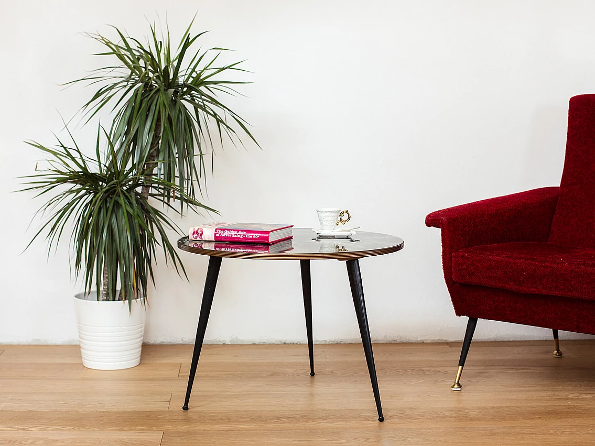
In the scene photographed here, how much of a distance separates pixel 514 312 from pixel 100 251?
1.47 metres

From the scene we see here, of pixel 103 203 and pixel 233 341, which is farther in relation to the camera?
pixel 233 341

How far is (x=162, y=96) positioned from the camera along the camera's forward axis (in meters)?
2.15

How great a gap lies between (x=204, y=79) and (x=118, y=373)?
3.92ft

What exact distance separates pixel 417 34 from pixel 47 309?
208 cm

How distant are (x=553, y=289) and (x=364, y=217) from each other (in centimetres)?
103

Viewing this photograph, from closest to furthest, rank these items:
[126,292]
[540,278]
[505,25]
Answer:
[540,278] < [126,292] < [505,25]

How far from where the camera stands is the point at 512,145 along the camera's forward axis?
282 centimetres

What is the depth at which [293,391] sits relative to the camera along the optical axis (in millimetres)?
2092

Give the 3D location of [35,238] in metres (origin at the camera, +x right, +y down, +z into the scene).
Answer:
(-1.19, 0.07, 2.69)

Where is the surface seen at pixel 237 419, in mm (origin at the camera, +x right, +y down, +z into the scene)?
(-186, 607, 1849)

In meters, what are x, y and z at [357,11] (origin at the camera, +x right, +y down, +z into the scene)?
(0.27, -0.95, 2.71)

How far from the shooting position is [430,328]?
282cm

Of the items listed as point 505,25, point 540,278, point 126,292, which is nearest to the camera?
point 540,278

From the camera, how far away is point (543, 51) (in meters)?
2.78

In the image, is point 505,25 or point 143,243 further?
point 505,25

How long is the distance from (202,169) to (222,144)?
0.15 meters

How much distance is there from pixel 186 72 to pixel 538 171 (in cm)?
167

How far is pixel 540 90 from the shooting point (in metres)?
2.80

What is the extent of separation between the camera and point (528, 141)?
2.82m

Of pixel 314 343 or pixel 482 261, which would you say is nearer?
pixel 482 261

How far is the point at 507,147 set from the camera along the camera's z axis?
9.24ft

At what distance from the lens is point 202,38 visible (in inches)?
105
